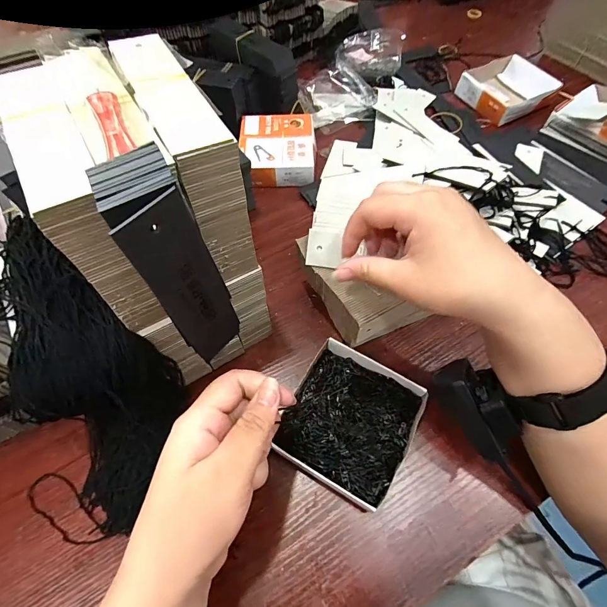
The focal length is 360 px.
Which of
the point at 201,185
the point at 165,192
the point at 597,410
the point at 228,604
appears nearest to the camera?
the point at 165,192

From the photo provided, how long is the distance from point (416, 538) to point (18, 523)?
12.10 inches

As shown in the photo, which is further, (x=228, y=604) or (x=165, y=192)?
(x=228, y=604)

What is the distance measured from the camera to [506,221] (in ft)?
1.149

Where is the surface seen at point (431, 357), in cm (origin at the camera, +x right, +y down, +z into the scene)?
(12.4, 5.3, 34.5)

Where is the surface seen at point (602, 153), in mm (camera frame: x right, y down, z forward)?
(373, -186, 445)

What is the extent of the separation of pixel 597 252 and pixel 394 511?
35.8cm

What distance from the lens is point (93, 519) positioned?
27.5 centimetres

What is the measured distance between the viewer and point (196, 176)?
7.34 inches

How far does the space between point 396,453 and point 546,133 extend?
470 mm

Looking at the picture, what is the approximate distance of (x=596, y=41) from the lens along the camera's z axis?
1.864 feet

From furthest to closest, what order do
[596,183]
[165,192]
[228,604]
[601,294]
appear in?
[596,183] > [601,294] > [228,604] > [165,192]

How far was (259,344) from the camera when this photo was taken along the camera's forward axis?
1.161ft

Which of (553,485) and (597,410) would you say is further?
(553,485)

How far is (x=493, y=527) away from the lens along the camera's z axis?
10.70 inches

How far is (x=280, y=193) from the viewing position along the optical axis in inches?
17.61

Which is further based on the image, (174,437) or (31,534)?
(31,534)

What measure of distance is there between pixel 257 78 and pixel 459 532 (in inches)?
21.47

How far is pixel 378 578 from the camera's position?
0.841 ft

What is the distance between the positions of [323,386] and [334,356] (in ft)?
0.100

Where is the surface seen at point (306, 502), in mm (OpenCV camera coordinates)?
(2, 156, 281)

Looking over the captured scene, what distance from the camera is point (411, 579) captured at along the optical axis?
0.256 metres

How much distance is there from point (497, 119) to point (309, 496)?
1.834 feet
